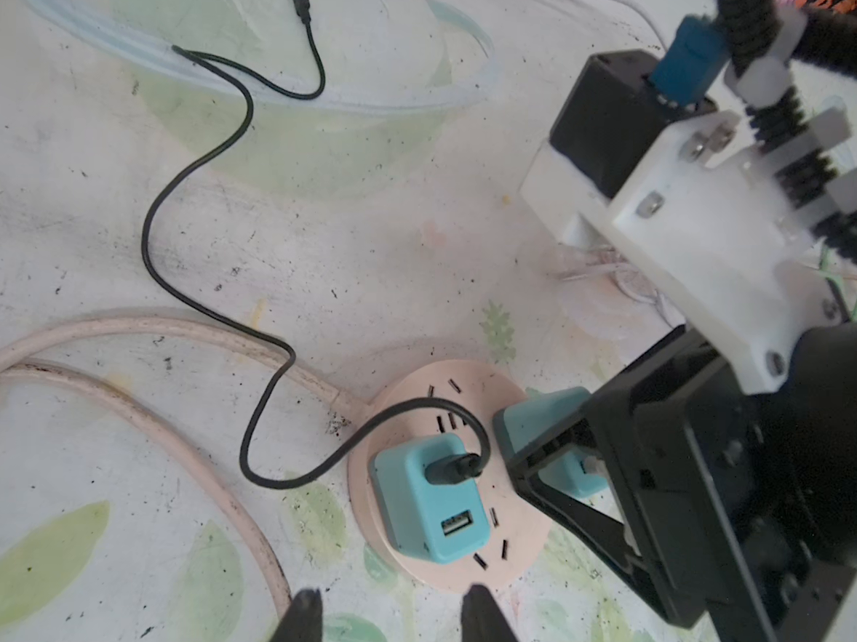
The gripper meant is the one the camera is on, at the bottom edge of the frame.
How far laterally do the gripper fingers have to travel to be aligned with the round pink power strip?

right: 3 centimeters

